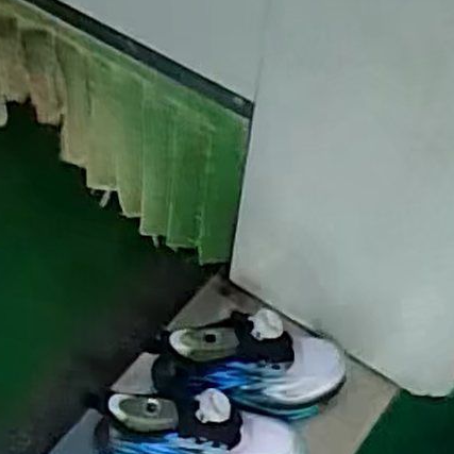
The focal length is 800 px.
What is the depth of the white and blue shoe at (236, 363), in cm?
78.2
